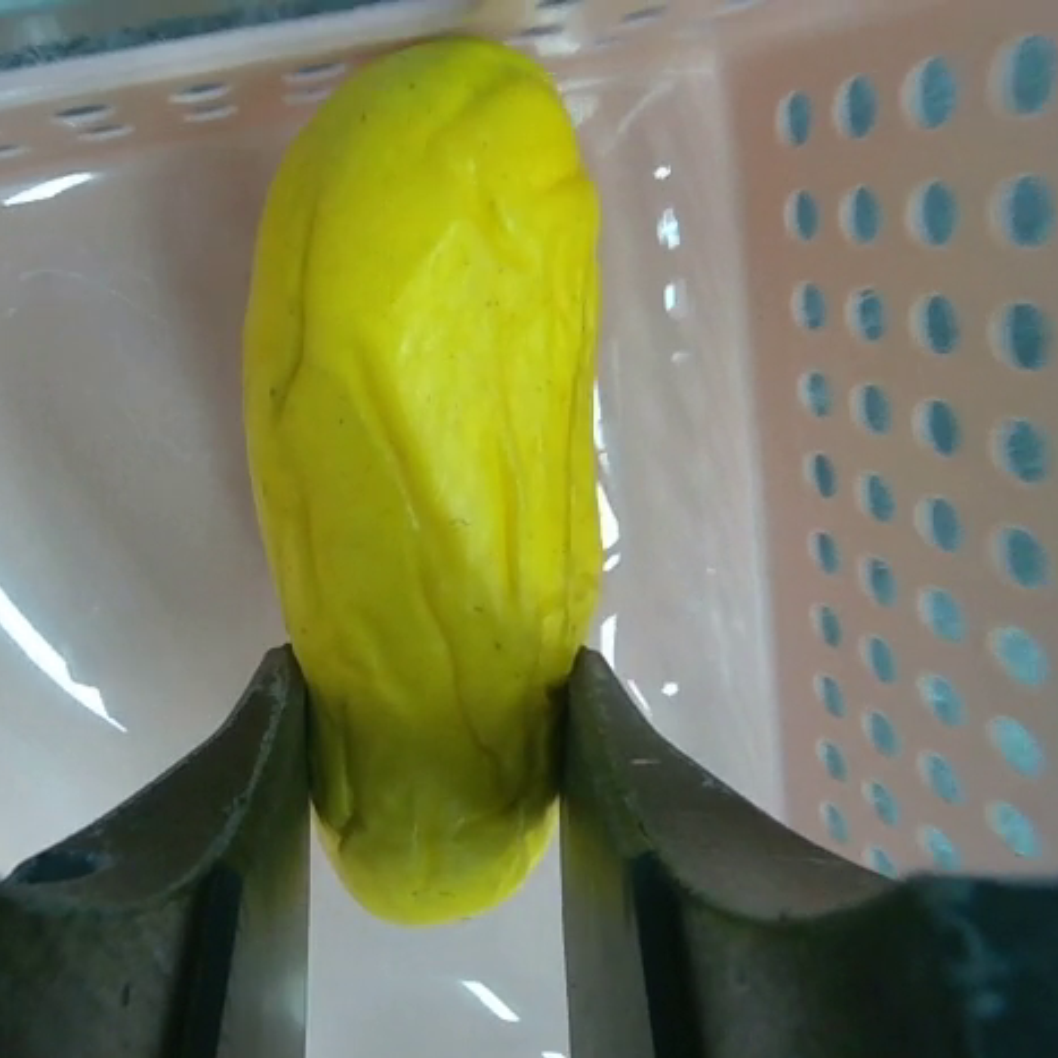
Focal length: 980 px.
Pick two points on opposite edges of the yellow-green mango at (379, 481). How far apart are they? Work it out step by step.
Actual span ≈ 4.2 cm
Edge pixels: (251, 483), (595, 479)
Apparent span = √((595 − 251)² + (483 − 479)²) = 344 px
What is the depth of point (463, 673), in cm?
11.6
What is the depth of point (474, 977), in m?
0.218
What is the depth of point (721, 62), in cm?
15.9
